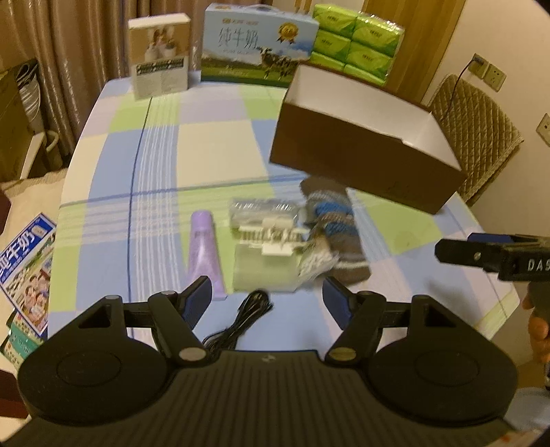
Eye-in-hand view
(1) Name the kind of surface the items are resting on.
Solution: A light-coloured tabletop
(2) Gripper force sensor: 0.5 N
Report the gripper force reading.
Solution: 0.5 N
(3) how far away is the purple tube at (203, 248) from the camera in this shot
[cm]
Solution: 28.8 cm
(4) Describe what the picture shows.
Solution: A black gripper reaches over a pale table holding an open brown box, a purple tube-like item, a slim black object, a grey pouch and several packages, with chairs around it.
